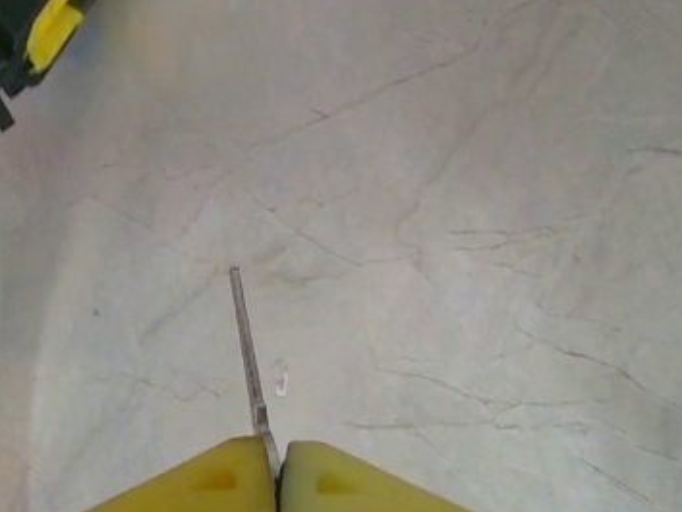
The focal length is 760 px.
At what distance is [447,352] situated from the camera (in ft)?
0.71

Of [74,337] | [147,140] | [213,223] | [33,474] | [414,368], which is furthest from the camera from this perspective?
[33,474]

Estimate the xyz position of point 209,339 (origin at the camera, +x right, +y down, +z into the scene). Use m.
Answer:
(-0.051, 0.032, 0.293)

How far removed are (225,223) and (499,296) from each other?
0.396 feet

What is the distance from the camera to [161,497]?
3.02 inches

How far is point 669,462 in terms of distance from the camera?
17.4 cm

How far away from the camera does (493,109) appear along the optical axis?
20.4 cm

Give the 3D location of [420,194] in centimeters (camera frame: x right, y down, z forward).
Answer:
(2.2, -1.8, 22.1)

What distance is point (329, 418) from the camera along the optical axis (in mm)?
247

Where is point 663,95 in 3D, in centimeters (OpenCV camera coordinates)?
(7.1, -3.6, 17.3)

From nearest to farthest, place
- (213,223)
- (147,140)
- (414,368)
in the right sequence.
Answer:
(414,368) → (213,223) → (147,140)

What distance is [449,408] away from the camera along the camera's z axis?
8.46 inches

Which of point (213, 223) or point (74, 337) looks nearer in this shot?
point (213, 223)

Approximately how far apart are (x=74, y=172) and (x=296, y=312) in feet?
0.59

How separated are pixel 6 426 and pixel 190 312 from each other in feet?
0.67

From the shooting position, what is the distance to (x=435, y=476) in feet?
0.72

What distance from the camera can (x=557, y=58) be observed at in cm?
19.1

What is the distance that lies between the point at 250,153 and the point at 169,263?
68mm

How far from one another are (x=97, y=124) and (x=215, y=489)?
313 mm

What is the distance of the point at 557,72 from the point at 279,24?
0.11m

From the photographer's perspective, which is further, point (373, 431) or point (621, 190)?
point (373, 431)

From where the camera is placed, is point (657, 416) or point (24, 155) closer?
point (657, 416)

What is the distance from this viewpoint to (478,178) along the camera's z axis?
0.681 feet
